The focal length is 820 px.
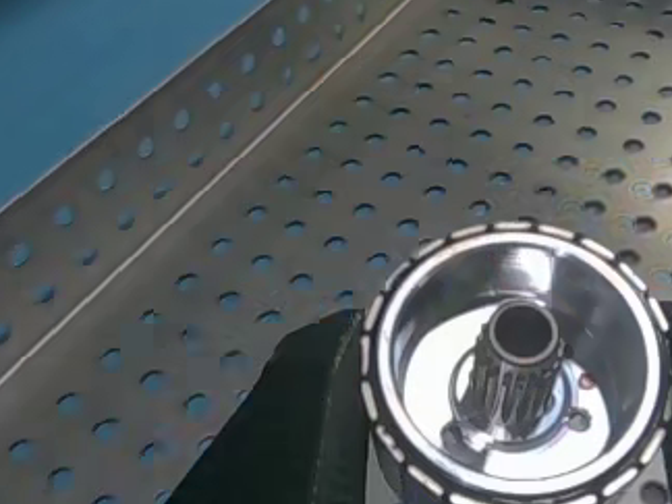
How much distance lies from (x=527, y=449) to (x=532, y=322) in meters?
0.015

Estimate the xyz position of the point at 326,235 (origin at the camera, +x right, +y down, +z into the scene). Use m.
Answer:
(-0.002, -0.005, 0.225)

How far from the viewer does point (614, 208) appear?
215 mm

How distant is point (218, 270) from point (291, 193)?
32 millimetres

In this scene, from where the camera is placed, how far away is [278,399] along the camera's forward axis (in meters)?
0.082

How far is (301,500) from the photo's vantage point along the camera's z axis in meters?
0.068

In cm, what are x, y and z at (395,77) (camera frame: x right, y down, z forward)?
(2.0, -5.8, 27.0)

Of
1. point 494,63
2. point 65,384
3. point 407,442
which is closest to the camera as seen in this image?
point 407,442

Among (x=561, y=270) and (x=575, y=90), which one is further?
(x=575, y=90)

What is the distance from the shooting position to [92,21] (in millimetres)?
319

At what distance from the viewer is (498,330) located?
0.295 ft

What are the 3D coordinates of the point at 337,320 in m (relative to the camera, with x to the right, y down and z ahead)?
(0.000, 0.008, 0.098)

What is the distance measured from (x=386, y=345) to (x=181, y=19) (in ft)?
0.805

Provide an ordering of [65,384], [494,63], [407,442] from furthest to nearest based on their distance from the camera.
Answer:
[494,63] > [65,384] > [407,442]

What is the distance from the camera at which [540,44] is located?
10.58 inches

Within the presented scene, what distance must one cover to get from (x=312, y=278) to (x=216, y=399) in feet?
0.135

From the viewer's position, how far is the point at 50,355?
0.697 feet

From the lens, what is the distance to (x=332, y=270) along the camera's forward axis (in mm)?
217

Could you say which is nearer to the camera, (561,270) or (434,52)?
(561,270)

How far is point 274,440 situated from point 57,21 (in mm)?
288

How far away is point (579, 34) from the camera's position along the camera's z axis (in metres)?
0.270

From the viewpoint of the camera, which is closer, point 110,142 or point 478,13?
point 110,142
